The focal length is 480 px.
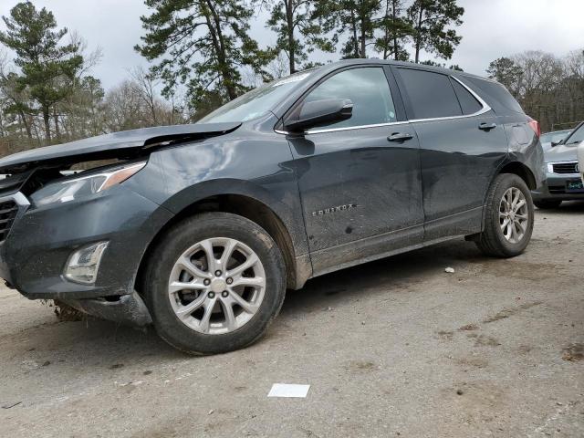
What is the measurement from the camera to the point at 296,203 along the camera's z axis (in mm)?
3068

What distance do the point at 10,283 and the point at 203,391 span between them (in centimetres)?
121

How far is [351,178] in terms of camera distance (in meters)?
3.30

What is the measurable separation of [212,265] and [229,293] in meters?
0.19

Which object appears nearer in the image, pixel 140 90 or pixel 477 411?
pixel 477 411

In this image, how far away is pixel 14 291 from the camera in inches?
194

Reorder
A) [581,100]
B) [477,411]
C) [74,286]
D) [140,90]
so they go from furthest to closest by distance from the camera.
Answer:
[581,100] > [140,90] > [74,286] > [477,411]

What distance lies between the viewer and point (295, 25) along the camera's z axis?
24.3 metres

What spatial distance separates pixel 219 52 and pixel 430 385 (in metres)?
23.2

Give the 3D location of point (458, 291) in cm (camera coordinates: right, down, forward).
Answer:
(128, 56, 372)

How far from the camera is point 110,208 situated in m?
2.49

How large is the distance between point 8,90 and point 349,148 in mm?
35451

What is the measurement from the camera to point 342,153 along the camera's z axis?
3270 mm

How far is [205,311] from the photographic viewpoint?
2727 mm

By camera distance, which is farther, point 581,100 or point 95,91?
point 581,100

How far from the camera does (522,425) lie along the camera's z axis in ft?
6.29

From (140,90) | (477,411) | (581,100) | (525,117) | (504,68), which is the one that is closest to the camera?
(477,411)

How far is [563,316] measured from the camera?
3045mm

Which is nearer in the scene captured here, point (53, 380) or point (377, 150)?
point (53, 380)

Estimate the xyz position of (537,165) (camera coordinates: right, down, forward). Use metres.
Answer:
(2.47, -0.54, 4.85)

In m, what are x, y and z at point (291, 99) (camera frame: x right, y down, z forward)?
(0.00, -0.81, 3.26)

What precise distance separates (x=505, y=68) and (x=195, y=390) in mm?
59373

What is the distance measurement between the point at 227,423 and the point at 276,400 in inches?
10.4
